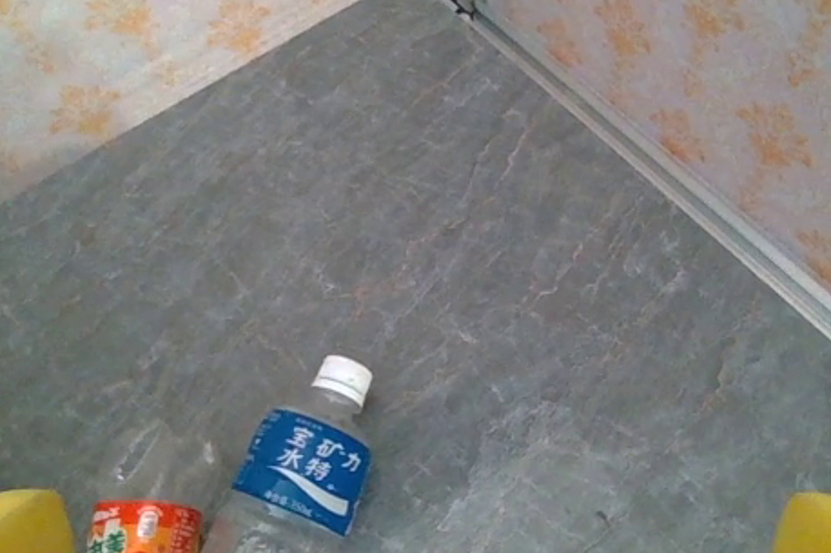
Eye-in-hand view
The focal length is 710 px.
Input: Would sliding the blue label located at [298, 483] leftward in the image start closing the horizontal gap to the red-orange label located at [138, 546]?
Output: Yes
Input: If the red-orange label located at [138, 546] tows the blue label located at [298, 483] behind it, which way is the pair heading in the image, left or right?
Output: Left
